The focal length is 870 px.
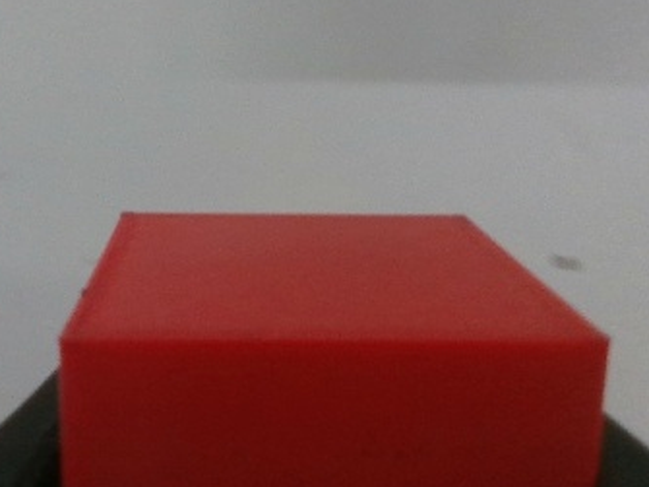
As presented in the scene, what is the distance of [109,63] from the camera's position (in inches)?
7.56

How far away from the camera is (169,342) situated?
8.7 cm

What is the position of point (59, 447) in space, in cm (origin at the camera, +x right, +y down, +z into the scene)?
(-2.8, 2.1, 9.1)

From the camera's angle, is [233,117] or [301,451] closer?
[301,451]

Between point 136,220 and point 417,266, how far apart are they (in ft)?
0.185

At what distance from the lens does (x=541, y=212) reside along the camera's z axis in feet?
0.694

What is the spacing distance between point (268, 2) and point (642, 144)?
0.093 meters

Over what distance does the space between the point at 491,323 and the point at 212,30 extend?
0.363 ft

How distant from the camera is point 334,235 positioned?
147 mm

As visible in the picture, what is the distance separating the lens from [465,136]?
20.6 cm

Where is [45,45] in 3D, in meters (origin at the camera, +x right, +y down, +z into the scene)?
(-0.062, -0.044, 0.189)

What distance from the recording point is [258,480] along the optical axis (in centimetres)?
9.0

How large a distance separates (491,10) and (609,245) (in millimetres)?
62

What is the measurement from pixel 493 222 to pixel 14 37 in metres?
0.118

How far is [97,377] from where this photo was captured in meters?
0.087

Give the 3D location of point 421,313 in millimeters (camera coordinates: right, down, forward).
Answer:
(11, 8, 104)

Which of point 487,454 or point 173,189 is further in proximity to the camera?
point 173,189

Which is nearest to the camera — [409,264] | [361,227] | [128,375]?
[128,375]

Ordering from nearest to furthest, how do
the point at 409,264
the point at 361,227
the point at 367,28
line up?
the point at 409,264, the point at 361,227, the point at 367,28

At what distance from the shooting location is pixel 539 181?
0.210 meters

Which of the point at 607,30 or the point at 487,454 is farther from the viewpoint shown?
the point at 607,30

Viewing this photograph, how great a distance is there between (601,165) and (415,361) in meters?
0.135

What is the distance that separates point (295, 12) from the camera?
195mm
